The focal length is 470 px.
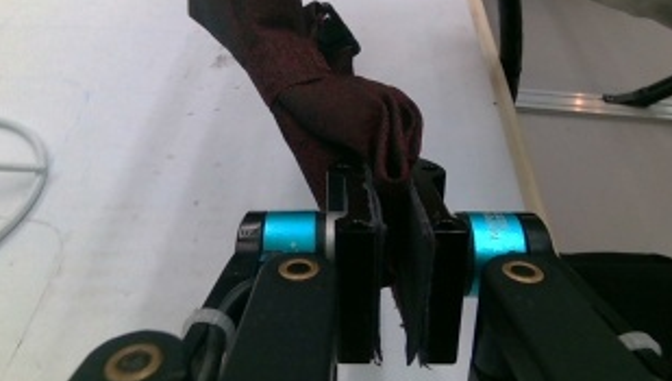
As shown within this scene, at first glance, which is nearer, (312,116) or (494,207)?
(312,116)

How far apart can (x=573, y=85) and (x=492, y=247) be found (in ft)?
4.388

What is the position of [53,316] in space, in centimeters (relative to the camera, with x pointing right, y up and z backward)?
(-14.2, -6.3, -23.8)

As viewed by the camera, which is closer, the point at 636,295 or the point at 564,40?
the point at 636,295

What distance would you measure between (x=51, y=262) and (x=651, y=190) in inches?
44.51

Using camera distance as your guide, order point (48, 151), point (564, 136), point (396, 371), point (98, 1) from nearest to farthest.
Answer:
point (396, 371) → point (48, 151) → point (98, 1) → point (564, 136)

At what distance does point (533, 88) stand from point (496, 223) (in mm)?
1276

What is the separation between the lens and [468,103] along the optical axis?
351 mm

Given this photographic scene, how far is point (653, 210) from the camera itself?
3.222 ft

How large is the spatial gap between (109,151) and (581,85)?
124.6 centimetres

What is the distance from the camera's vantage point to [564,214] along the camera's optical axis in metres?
0.974

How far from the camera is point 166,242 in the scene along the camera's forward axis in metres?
0.267

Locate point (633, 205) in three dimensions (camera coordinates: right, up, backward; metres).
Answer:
(0.626, -0.032, -0.990)

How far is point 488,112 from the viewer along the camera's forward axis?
34.5 cm

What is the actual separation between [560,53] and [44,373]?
1.424 meters

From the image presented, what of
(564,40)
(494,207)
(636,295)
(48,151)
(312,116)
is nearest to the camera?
(312,116)

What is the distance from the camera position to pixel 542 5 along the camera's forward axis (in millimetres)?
1491

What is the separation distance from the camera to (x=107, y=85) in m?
0.354

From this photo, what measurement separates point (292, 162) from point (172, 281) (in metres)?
0.105

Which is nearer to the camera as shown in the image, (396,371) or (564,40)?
(396,371)

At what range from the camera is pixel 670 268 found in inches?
14.97

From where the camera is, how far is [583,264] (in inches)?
15.10

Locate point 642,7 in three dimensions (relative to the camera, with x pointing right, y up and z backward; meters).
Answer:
(0.213, 0.127, -0.322)
